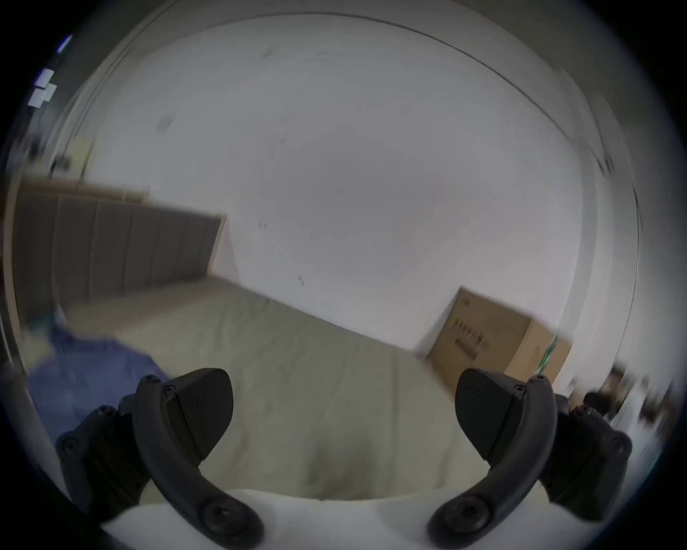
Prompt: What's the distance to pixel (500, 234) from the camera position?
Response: 107.7 cm.

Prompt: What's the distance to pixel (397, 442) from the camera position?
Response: 42.5 cm.

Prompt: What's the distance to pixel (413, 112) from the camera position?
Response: 98.7 cm.

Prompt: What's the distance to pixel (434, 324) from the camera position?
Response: 117.4 cm.

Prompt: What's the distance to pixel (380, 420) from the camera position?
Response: 50.0 cm.

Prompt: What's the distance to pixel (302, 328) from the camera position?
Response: 92.7 cm.

